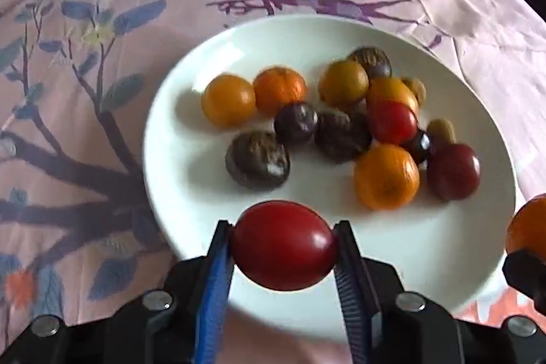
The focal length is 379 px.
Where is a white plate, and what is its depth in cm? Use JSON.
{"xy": [183, 187], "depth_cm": 22.0}
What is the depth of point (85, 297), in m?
0.18
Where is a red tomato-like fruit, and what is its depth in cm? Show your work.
Pixel: (283, 253)
Opposite edges: (231, 246), (337, 246)
Span in pixels = 337 - 231 = 106 px
Actual span ≈ 3.2 cm
Depth = focal length · actual span / span in pixels = 379 · 3.2 / 106 = 11.4 cm
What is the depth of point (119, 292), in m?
0.19
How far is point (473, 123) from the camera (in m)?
0.27
